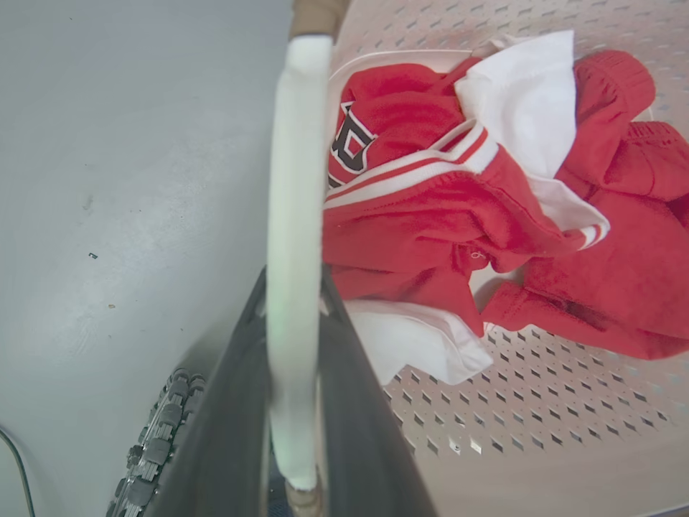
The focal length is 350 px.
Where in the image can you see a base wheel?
(162, 424)

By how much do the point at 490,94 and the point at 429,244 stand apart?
103 mm

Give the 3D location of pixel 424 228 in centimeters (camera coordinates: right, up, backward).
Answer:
(5.2, 2.0, -23.6)

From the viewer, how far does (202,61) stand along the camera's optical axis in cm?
37.5

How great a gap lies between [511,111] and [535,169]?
0.135 feet

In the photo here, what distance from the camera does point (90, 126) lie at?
370mm

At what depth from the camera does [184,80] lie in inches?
14.55

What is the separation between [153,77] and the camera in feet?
1.204

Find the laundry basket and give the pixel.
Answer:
(564, 403)

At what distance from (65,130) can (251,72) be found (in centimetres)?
22.9

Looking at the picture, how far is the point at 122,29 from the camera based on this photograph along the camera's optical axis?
0.367 metres

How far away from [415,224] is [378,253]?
31 mm

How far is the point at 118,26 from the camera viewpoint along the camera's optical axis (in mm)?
365

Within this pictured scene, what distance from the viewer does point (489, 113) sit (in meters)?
0.233

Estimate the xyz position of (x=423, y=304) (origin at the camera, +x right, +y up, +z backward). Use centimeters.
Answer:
(5.5, -3.2, -25.6)

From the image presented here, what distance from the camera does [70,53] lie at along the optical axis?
0.359m
